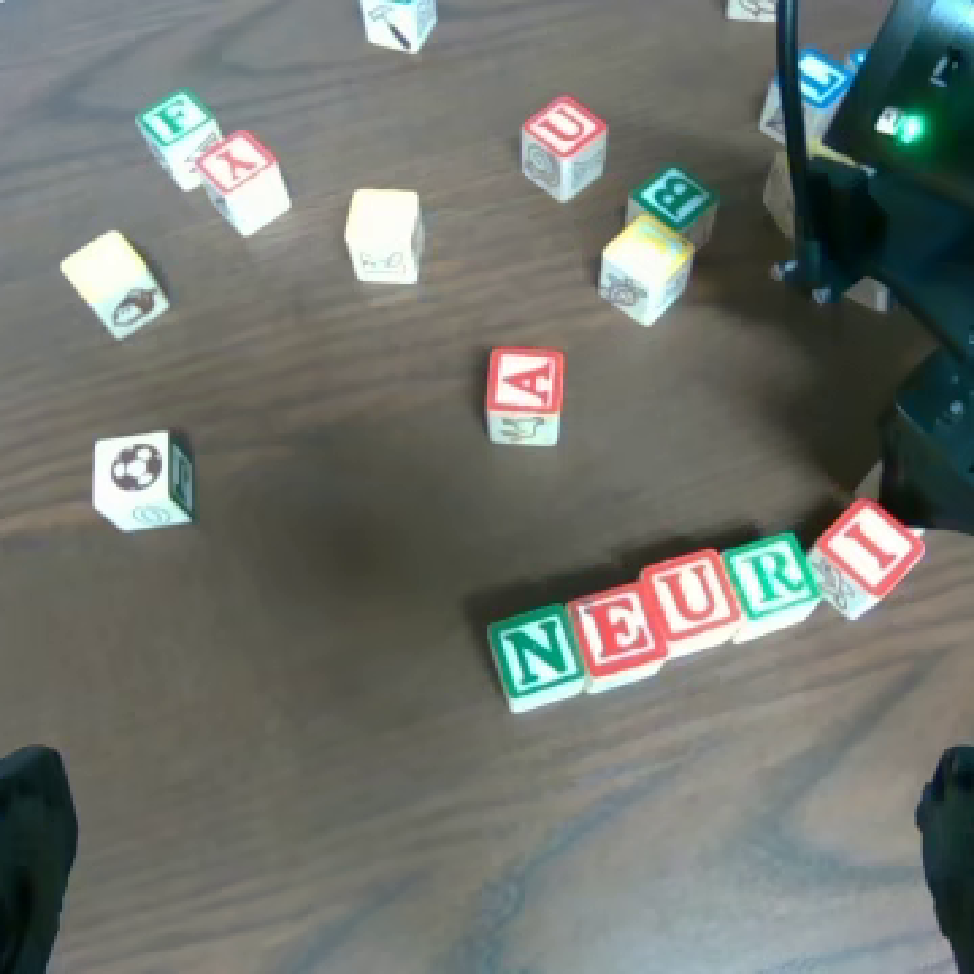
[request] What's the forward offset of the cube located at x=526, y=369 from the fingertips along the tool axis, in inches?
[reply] 10.8 in
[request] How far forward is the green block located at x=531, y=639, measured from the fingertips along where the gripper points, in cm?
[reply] 19.2 cm
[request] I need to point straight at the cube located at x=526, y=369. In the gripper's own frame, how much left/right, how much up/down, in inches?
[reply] right 0.6 in, down 1.7 in
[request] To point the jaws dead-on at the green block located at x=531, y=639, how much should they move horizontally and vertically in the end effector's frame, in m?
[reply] right 0.016 m, down 0.117 m
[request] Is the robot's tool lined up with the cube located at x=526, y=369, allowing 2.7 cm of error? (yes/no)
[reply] no
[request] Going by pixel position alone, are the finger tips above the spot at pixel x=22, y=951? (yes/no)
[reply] yes
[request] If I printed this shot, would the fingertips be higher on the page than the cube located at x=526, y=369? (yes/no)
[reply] no
